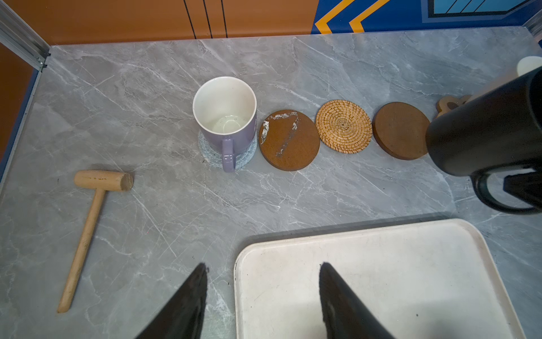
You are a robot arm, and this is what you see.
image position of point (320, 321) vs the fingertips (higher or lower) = lower
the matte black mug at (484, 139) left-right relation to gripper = right
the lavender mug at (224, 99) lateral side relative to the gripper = left
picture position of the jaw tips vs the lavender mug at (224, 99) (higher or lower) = lower
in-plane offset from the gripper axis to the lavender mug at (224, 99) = left: 0.064 m, up: 0.040 m
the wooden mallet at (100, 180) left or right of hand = left
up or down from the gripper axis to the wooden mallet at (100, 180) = down
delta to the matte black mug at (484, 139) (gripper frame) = right: 0.220 m, up: 0.024 m, forward: 0.119 m
